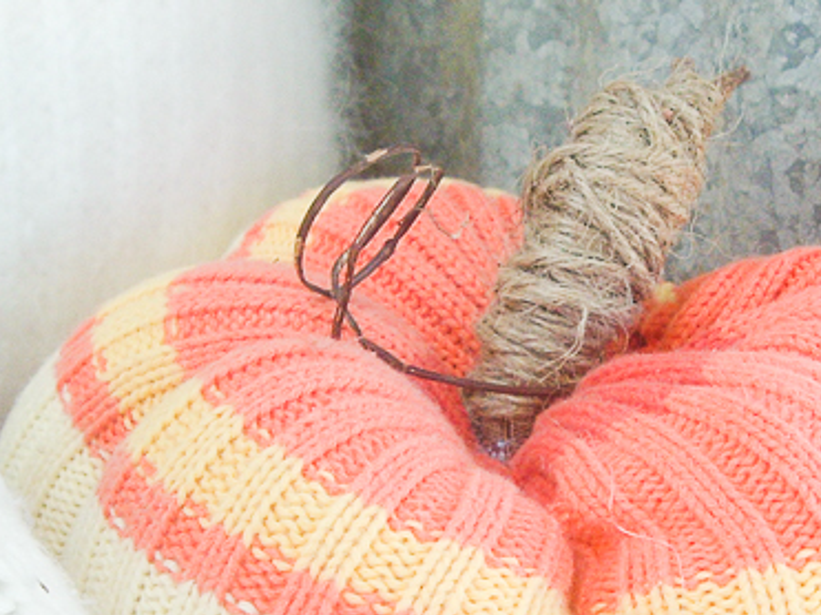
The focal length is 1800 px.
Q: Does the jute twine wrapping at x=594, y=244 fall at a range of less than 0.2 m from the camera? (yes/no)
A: no
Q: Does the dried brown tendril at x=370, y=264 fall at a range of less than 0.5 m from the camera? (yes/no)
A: yes
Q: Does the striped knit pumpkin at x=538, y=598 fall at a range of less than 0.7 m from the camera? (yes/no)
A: yes
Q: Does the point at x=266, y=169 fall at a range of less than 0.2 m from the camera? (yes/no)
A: no
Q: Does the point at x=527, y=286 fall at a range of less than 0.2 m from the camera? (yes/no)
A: no
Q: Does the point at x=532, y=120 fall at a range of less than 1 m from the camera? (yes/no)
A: yes
